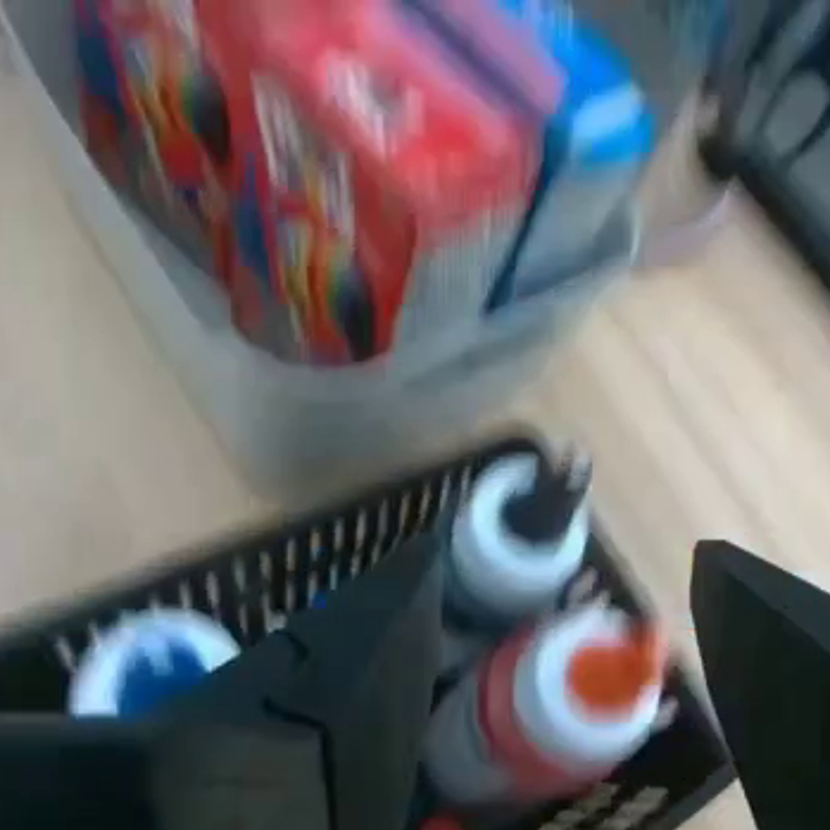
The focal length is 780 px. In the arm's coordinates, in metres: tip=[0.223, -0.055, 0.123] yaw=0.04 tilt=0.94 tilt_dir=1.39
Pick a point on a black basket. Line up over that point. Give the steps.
Black basket: pixel (255, 579)
Spot straight below the gripper: (459, 685)
Offset right in the image ≈ -0.048 m
Offset up in the image ≈ 0.028 m
Image right, in the arm's axes = (cos(yaw), sin(yaw)) = (cos(0.04), sin(0.04)) = (0.999, 0.040)
Image up, in the arm's axes = (-sin(yaw), cos(yaw)) = (-0.040, 0.999)
Move = offset right × image right + offset up × image up = -0.048 × (0.999, 0.040) + 0.028 × (-0.040, 0.999) = (-0.049, 0.026) m
New position = tip + move = (0.223, -0.055) + (-0.049, 0.026) = (0.174, -0.029) m
Length of the move = √((-0.049)² + 0.026²) = 0.055 m
Lined up before moving (within 0.02 m)? 0.055 ≥ 0.02, so no
